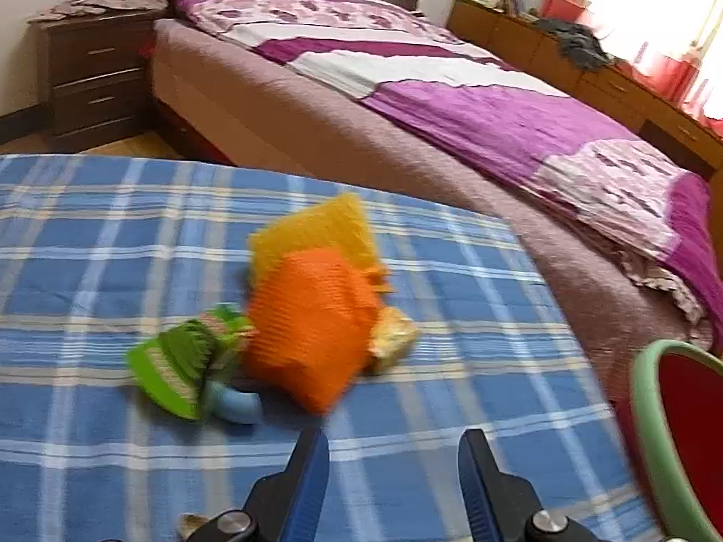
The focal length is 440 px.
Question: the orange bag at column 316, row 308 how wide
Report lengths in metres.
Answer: Looks like 0.069 meters.

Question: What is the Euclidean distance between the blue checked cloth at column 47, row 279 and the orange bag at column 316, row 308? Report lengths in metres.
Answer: It comes to 0.189 meters.

